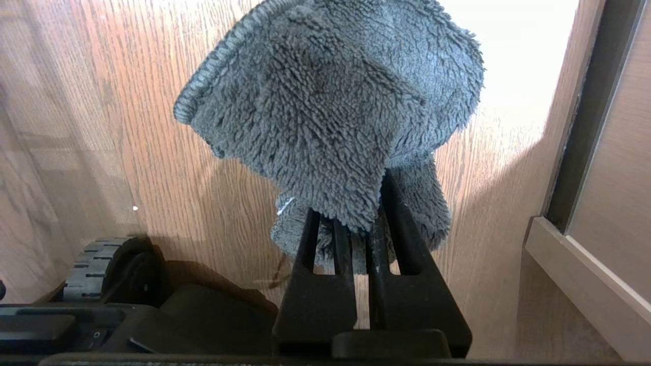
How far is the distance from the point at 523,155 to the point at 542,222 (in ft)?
0.302

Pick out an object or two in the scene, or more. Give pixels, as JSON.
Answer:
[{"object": "grey fluffy cloth", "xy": [330, 111]}]

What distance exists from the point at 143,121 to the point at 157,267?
0.252 metres

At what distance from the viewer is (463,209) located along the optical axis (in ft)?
1.422

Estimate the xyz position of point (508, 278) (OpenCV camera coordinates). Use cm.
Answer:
(26.3, 13.0, 47.1)

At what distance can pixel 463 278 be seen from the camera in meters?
0.480

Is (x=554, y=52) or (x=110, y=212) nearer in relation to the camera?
(x=554, y=52)

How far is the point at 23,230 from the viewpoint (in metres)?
0.558

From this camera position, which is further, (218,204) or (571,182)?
(218,204)

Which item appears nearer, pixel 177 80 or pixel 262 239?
pixel 177 80

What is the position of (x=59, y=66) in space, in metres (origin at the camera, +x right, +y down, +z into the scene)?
(-0.361, -0.165, 0.437)

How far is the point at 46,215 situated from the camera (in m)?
0.543

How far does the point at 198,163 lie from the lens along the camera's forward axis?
0.497 metres

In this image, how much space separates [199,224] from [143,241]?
0.306ft

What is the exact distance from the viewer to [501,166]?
0.404 metres

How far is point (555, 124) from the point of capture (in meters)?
0.373

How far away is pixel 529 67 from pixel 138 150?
52.7cm

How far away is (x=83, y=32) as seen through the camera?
418mm
